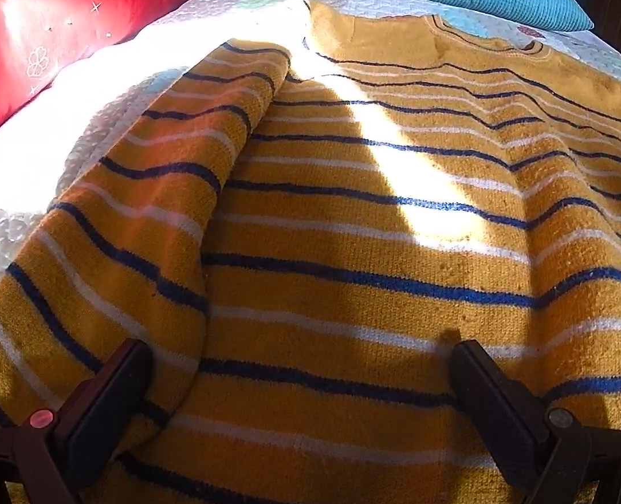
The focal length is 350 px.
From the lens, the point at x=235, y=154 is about 14.2 cm away.
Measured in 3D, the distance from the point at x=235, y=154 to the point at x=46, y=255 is 9.0 cm.
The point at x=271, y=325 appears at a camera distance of 11.4 cm.
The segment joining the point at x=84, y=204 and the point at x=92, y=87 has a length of 20.6 cm.
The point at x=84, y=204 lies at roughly 13.6 cm from the camera.
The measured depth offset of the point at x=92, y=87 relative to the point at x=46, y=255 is 14.7 cm.
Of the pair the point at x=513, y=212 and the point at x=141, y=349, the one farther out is the point at x=513, y=212.
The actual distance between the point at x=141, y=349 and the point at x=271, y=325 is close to 4.3 cm.
